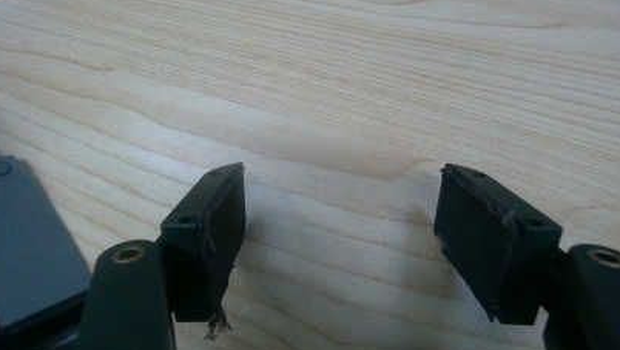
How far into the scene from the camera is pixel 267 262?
0.104 meters

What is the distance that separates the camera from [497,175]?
0.389ft

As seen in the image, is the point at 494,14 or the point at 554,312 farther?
the point at 494,14

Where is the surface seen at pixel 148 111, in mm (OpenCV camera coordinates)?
(-64, -25, 132)

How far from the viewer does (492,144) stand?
0.125m

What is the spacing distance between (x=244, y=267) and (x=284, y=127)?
54 millimetres

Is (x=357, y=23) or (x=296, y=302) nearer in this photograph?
(x=296, y=302)

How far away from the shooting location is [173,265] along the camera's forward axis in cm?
6.6

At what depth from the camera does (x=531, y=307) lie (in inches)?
2.70

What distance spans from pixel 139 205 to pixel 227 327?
5.1 centimetres

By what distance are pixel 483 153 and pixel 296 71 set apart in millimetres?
81

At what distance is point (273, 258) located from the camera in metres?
0.104

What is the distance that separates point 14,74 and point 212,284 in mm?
145

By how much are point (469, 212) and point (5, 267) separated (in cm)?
12.7

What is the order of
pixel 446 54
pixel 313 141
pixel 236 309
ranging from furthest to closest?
1. pixel 446 54
2. pixel 313 141
3. pixel 236 309

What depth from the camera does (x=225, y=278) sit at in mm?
76

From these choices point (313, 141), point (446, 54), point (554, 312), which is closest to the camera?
point (554, 312)

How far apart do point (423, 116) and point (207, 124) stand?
0.084 metres

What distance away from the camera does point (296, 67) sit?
0.472 feet

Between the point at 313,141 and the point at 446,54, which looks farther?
the point at 446,54

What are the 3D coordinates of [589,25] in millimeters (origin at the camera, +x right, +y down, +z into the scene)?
(130, -70, 156)

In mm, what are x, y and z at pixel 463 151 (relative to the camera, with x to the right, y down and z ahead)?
(56, -9, 123)

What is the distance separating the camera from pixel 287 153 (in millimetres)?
123
